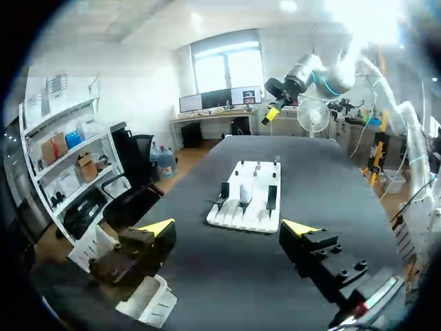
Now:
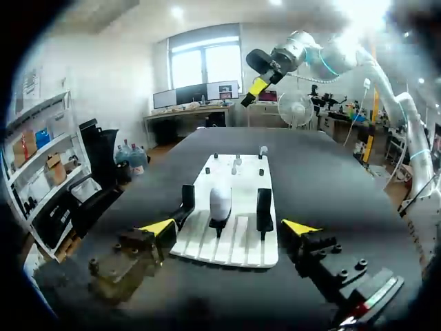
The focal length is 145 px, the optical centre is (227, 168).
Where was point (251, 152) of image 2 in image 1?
[270, 159]
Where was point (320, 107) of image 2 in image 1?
[338, 113]
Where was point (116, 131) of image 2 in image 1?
[151, 136]
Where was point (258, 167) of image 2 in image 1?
[272, 171]
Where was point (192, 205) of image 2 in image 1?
[227, 195]
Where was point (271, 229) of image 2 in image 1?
[275, 208]
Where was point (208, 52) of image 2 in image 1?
[230, 58]
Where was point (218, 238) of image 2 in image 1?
[243, 213]
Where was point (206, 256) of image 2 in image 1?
[235, 224]
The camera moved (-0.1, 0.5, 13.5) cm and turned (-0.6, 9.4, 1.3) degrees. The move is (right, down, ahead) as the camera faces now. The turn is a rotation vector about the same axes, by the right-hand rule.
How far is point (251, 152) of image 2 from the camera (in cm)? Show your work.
In image 1: (270, 159)
Lens distortion: small
Without the rotation = (270, 159) rotated by (0.6, -9.4, -1.3) degrees = (245, 157)
Shift in x = 245 - 251 = -6 px, too small to triangulate
Depth by eye ≈ 43.4 cm
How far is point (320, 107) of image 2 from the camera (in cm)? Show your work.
In image 1: (338, 113)
Lens distortion: too large to triangulate
Depth by eye ≈ 145.5 cm
